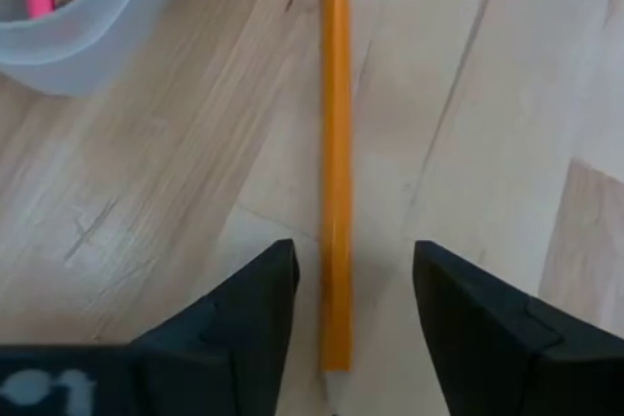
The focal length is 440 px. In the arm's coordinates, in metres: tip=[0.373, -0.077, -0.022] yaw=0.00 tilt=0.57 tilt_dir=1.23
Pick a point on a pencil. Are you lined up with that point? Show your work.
Pencil: pixel (332, 226)
Spot straight below the gripper: (356, 264)
Offset right in the image ~ -0.010 m
Offset up in the image ~ 0.008 m
Image right, in the arm's axes = (cos(yaw), sin(yaw)) = (cos(0.00), sin(0.00)) = (1.000, 0.000)
Image up, in the arm's axes = (-sin(yaw), cos(yaw)) = (0.000, 1.000)
Move = offset right * image right + offset up * image up = -0.010 * (1.000, 0.000) + 0.008 * (0.000, 1.000) = (-0.010, 0.008) m
New position = tip + move = (0.373, -0.077) + (-0.010, 0.008) = (0.363, -0.069) m
Distance to move = sqrt((-0.010)**2 + 0.008**2) = 0.013 m
Lined up (within 0.02 m)? 0.013 < 0.02, so yes
